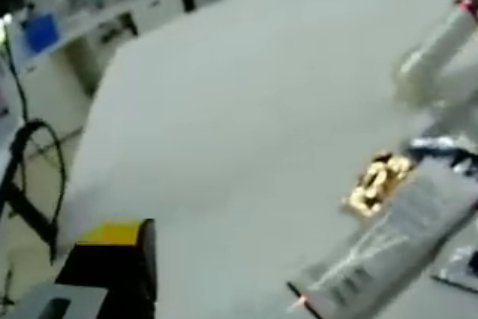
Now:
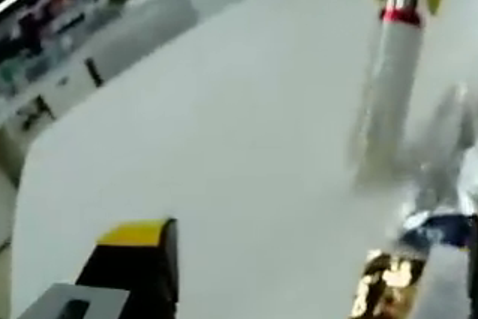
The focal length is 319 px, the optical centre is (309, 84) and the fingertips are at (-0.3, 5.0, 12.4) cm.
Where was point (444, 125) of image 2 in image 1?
[468, 82]
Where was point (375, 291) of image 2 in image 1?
[374, 176]
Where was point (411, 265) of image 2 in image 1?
[405, 164]
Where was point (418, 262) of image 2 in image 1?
[411, 166]
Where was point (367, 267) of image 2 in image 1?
[375, 158]
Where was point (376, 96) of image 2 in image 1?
[424, 54]
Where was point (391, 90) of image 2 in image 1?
[436, 55]
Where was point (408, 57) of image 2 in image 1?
[459, 38]
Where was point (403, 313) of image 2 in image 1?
[386, 193]
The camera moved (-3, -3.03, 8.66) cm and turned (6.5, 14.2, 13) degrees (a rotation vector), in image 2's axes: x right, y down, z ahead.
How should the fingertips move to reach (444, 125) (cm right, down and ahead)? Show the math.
Match in image 1: (468, 82)
Lens distortion: significant, but it mostly cancels in the depth
Without the rotation = (468, 82) rotated by (-6.5, -14.2, -13) degrees = (379, 92)
Parallax in x = 379 - 444 = -65 px
Pixels from centre = 379 - 309 = 70 px
Depth = (focal length * move right - pixels from centre * move ahead) / parallax = (319 * (-3) - 70 * 8.66) / (-65) = (-957 - 606.2) / (-65) = -1563.2 / (-65) = 24.0 cm
Right of the camera ~ 10.8 cm
Down from the camera ~ 3.3 cm
From the fingertips = (right, down, depth) - fingertips = (10.8, 3.3, 24.0) - (-0.3, 5.0, 12.4) = (11.1, -1.7, 11.6) cm
Is that point where the fingertips would close? no
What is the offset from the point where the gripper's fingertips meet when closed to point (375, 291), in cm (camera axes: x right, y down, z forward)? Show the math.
Match in image 1: (374, 176)
Lens distortion: too large to triangulate
Depth ~ 16.6 cm
Right of the camera ~ 4.1 cm
Down from the camera ~ 12.9 cm
From the fingertips = (right, down, depth) - fingertips = (4.1, 12.9, 16.6) - (-0.3, 5.0, 12.4) = (4.4, 7.9, 4.2) cm
Is that point where the fingertips would close? no
